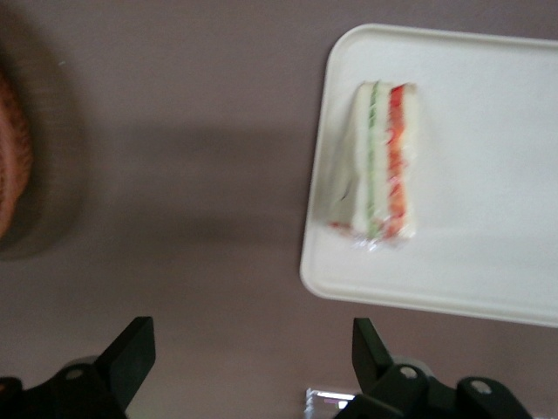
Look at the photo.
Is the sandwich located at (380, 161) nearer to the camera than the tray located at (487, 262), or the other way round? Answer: the sandwich
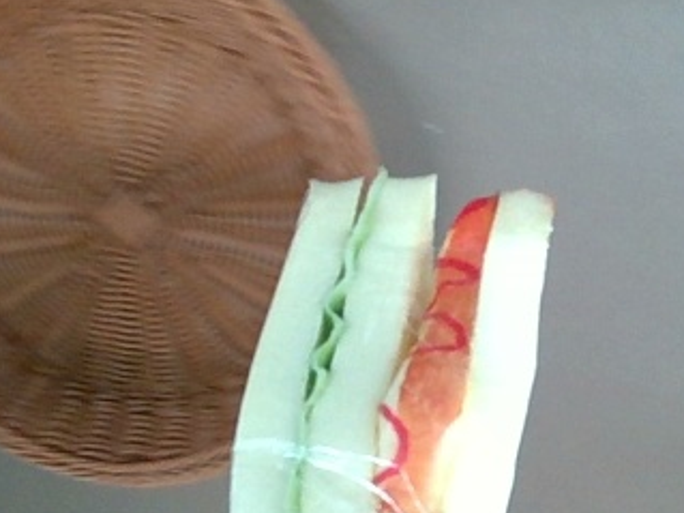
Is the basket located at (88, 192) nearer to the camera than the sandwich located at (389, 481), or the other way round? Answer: the sandwich
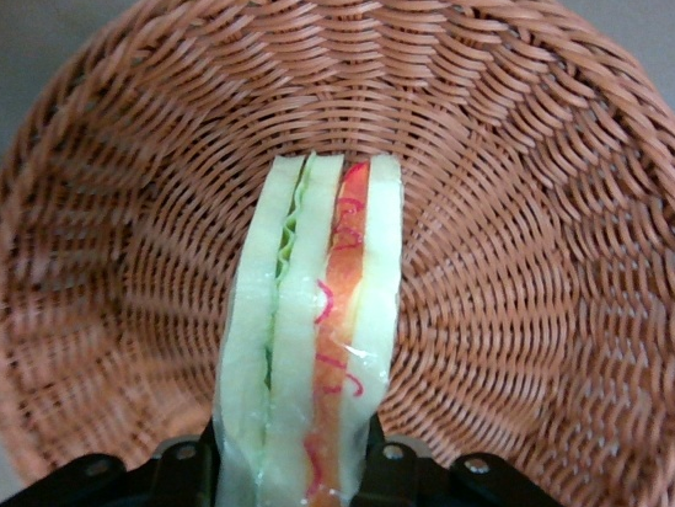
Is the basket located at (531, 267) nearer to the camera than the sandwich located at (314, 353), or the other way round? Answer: the sandwich
